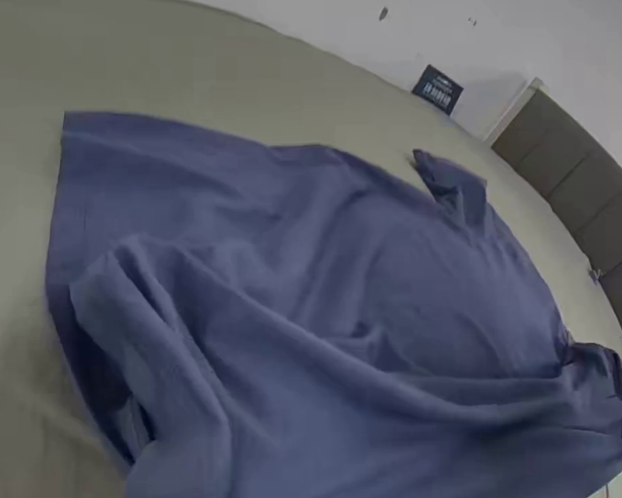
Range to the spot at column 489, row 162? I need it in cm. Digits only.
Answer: 104.6
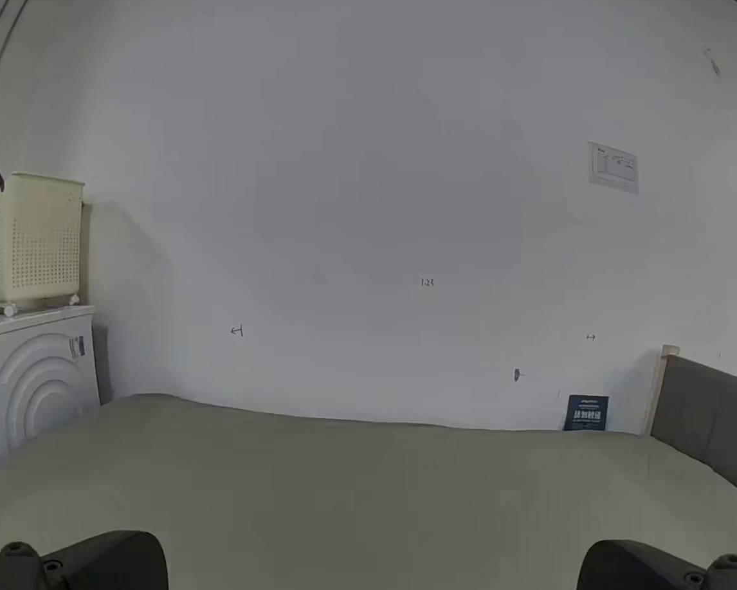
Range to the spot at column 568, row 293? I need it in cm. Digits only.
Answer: 114.6
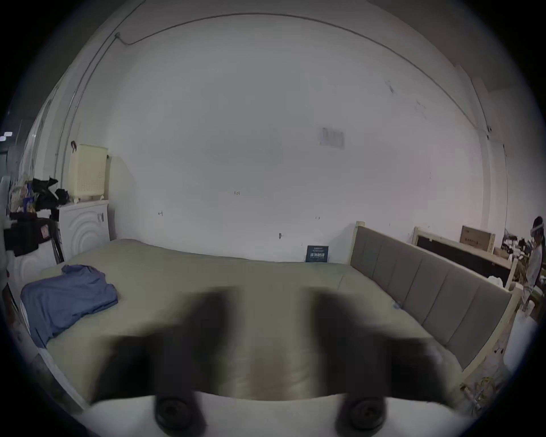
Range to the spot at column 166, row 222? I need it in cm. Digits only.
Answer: 111.8
